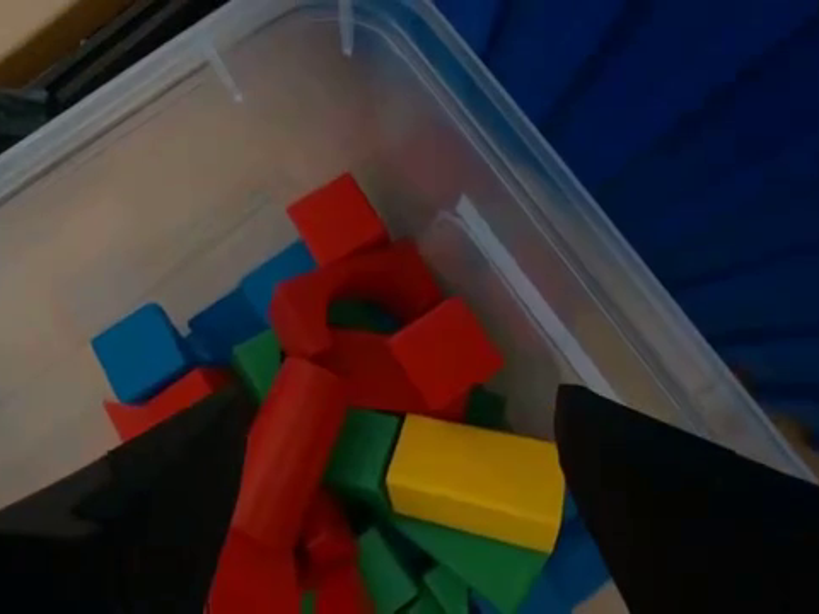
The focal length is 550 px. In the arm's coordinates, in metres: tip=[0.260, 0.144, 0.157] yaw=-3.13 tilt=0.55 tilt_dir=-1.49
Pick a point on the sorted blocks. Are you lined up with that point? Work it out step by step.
Sorted blocks: at (354, 425)
Going straight down, the gripper lands at: (397, 414)
Gap right in the picture ~ -0.016 m
Gap up in the picture ~ -0.004 m
Picture right, in the arm's axes = (cos(yaw), sin(yaw)) = (cos(-3.13), sin(-3.13)) = (-1.000, -0.012)
Picture up, in the arm's axes = (-sin(yaw), cos(yaw)) = (0.012, -1.000)
Move = gap right * picture right + gap up * picture up = -0.016 * (-1.000, -0.012) + (-0.004) * (0.012, -1.000) = (0.016, 0.004) m
Target = tip + move = (0.260, 0.144) + (0.016, 0.004) = (0.276, 0.148) m
Distance to move = sqrt(0.016**2 + 0.004**2) = 0.016 m
Lined up (within 0.02 m)? 0.016 < 0.02, so yes
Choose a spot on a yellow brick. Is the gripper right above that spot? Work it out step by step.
Yellow brick: at (478, 483)
Going straight down, the gripper lands at: (397, 414)
Gap right in the picture ~ 0.028 m
Gap up in the picture ~ -0.023 m
Picture right, in the arm's axes = (cos(yaw), sin(yaw)) = (cos(-3.13), sin(-3.13)) = (-1.000, -0.012)
Picture up, in the arm's axes = (-sin(yaw), cos(yaw)) = (0.012, -1.000)
Move = gap right * picture right + gap up * picture up = 0.028 * (-1.000, -0.012) + (-0.023) * (0.012, -1.000) = (-0.028, 0.023) m
Target = tip + move = (0.260, 0.144) + (-0.028, 0.023) = (0.232, 0.167) m
Distance to move = sqrt((-0.028)**2 + 0.023**2) = 0.036 m
Lined up (within 0.02 m)? 0.036 >= 0.02, so no
